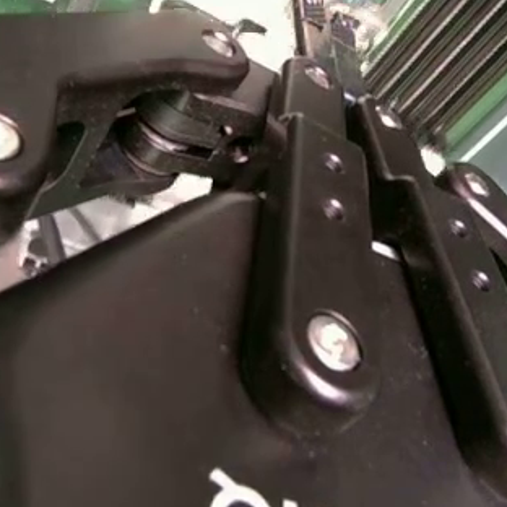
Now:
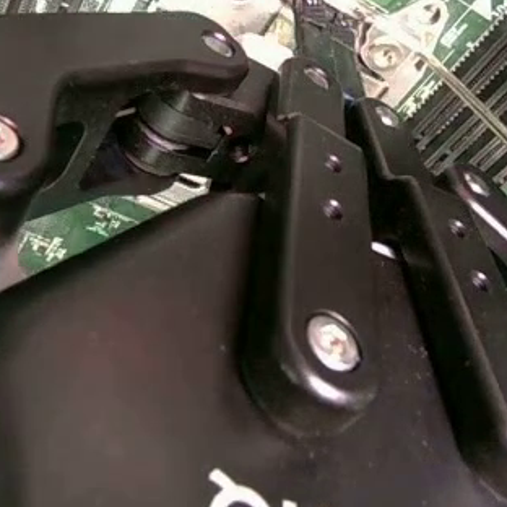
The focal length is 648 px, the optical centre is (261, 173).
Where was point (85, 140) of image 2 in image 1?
on the gripper
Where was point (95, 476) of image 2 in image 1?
on the gripper
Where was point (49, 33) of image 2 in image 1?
on the gripper
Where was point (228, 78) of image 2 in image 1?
on the gripper
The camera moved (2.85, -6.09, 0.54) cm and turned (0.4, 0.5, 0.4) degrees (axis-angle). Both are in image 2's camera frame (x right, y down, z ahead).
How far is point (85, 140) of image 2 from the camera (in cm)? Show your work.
Same point in image 1: it moves with the camera, so can't triangulate
Estimated depth ≈ 10.4 cm
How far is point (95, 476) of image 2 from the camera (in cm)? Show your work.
Same point in image 1: it moves with the camera, so can't triangulate
Estimated depth ≈ 5.3 cm
